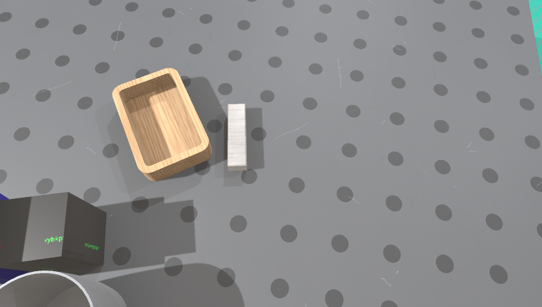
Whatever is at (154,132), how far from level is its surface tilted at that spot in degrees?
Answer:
0°
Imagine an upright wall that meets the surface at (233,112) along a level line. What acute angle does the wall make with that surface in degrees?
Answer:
90°
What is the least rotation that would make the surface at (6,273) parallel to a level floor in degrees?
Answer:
78°
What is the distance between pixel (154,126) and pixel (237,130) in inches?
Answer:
3 inches
